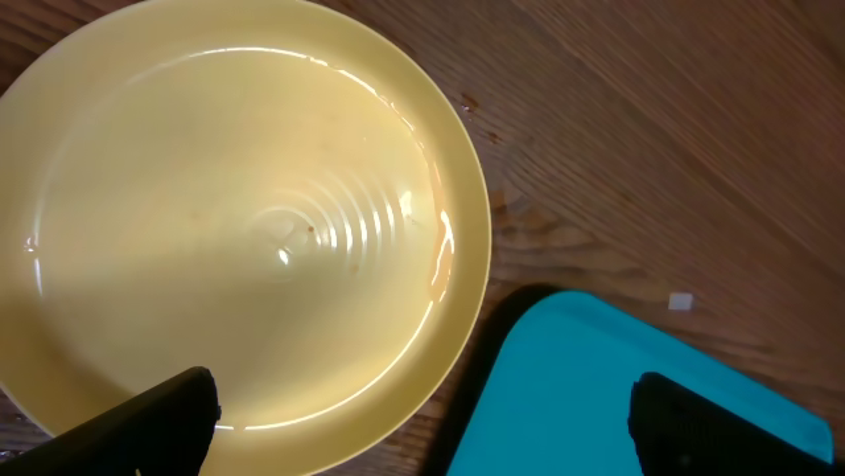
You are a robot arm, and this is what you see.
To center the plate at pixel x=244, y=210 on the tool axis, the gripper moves 7.4 cm left and 0.5 cm up.
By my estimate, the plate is 17.8 cm from the camera.
